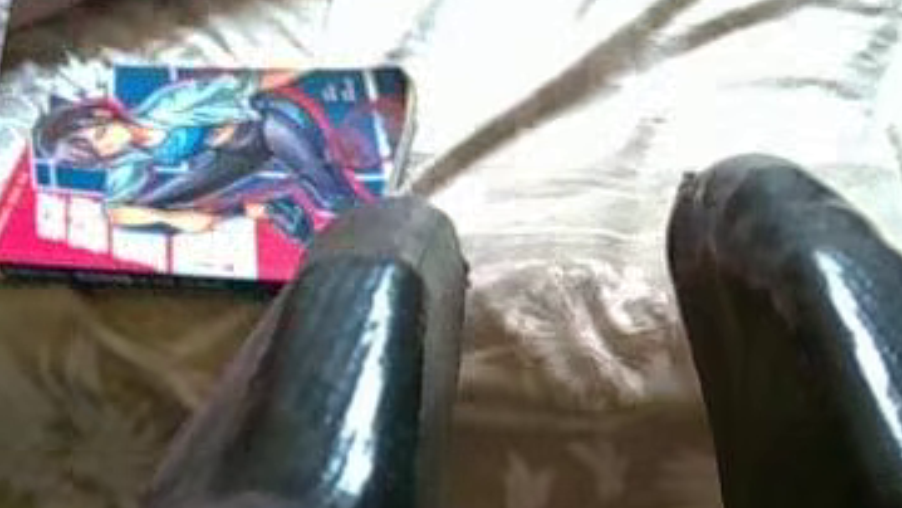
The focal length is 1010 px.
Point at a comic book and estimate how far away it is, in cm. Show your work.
Position in the image: (194, 172)
Edges: (11, 176), (398, 176)
Apparent span = 398 - 11 = 387 px
True span ≈ 21.2 cm
Distance from the camera = focal length * true span / apparent span = 1010 * 21.2 / 387 = 55.3 cm
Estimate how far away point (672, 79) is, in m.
0.588
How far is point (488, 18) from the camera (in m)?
0.620
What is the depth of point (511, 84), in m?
0.582
